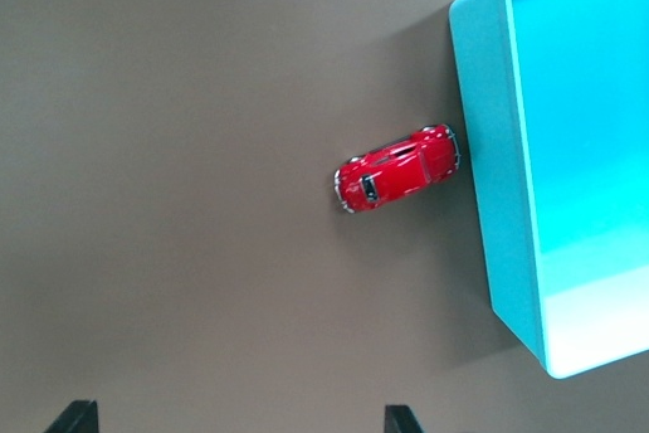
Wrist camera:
Do you disagree or agree: the gripper isn't to the left of the red beetle toy in the wrist camera image.
Answer: disagree
Suppose the blue box near (486, 196) moved straight down the image without any sideways drift. Would it end up in the left half of the frame?
Answer: no
